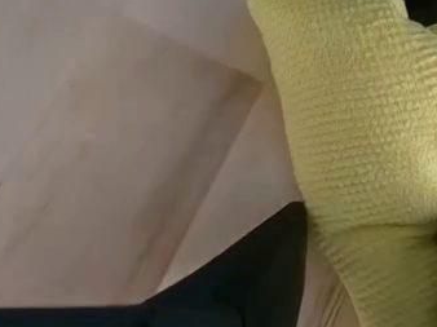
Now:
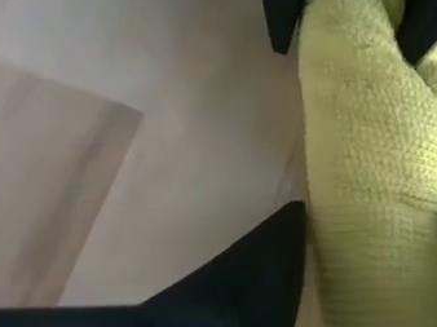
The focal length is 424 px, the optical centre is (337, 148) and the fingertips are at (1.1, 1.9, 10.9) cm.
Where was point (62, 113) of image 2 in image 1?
[195, 78]
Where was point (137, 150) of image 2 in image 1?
[256, 116]
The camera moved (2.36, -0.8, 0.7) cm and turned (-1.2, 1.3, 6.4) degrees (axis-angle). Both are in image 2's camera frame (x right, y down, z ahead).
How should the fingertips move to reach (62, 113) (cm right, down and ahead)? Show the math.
In image 1: (195, 78)
Lens distortion: small
With the camera's turn undone = (195, 78) rotated by (1.2, -1.3, -6.4) degrees = (176, 85)
Shift in x = 176 - 62 = 114 px
Pixels from centre = 176 - 337 = -161 px
Depth = (focal length * move right - pixels from centre * move ahead) / shift = (424 * 2.36 - (-161) * 0.7) / 114 = (1000.64 - (-112.7)) / 114 = 1113.34 / 114 = 9.8 cm
Right of the camera = (x - centre x) * depth / focal length = (62 - 337) * 9.8 / 424 = -6.4 cm
Down from the camera = (y - centre y) * depth / focal length = (113 - 148) * 9.8 / 424 = -0.8 cm
From the fingertips = (right, down, depth) - fingertips = (-6.4, -0.8, 9.8) - (1.1, 1.9, 10.9) = (-7.5, -2.7, -1.1) cm
Between the fingers? no
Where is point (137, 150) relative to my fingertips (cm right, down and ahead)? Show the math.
In image 1: (256, 116)
Lens distortion: small
With the camera's turn undone = (256, 116) rotated by (1.2, -1.3, -6.4) degrees = (242, 117)
Shift in x = 242 - 137 = 105 px
Pixels from centre = 242 - 337 = -95 px
Depth = (focal length * move right - pixels from centre * move ahead) / shift = (424 * 2.36 - (-95) * 0.7) / 105 = (1000.64 - (-66.5)) / 105 = 1067.14 / 105 = 10.2 cm
Right of the camera = (x - centre x) * depth / focal length = (137 - 337) * 10.2 / 424 = -4.8 cm
Down from the camera = (y - centre y) * depth / focal length = (150 - 148) * 10.2 / 424 = 0.0 cm
From the fingertips = (right, down, depth) - fingertips = (-4.8, 0.0, 10.2) - (1.1, 1.9, 10.9) = (-5.9, -1.9, -0.7) cm
Between the fingers? no
